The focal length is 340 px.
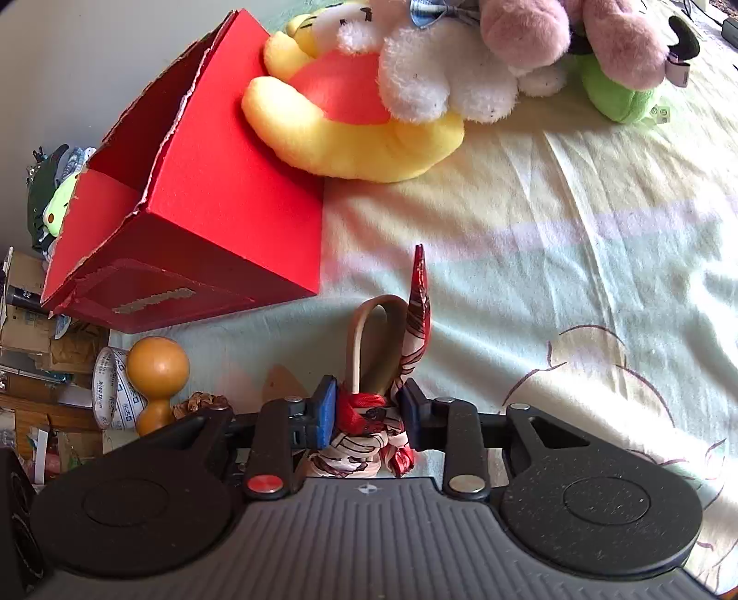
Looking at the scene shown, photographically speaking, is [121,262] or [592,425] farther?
[121,262]

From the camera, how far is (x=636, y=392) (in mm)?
114

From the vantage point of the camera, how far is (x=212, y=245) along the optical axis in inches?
5.60

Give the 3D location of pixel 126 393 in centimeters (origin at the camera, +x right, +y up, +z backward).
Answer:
(-19.9, -7.5, -22.1)

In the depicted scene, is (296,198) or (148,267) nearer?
(148,267)

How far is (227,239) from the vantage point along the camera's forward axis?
5.84 inches

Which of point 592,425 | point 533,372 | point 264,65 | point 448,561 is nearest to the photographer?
point 448,561

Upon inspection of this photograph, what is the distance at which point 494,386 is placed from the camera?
0.483 ft

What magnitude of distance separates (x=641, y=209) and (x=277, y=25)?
0.57 meters

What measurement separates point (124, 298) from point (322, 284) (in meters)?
0.15

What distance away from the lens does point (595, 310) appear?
0.439 feet

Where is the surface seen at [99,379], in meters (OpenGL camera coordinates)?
(-0.264, -0.076, -0.250)

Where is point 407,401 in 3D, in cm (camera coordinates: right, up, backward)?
(1.2, -3.3, -11.1)

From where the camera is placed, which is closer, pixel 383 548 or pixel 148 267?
pixel 383 548

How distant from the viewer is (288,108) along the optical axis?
15.5cm

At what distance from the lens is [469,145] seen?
18.9cm

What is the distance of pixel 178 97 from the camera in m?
0.23

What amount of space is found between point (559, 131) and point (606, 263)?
8.6 cm

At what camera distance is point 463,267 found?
17.2cm

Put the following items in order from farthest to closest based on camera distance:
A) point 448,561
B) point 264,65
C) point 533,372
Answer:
point 264,65, point 533,372, point 448,561

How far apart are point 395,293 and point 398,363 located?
6.0cm

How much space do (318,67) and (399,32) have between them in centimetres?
6.1

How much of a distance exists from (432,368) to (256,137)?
0.16 meters
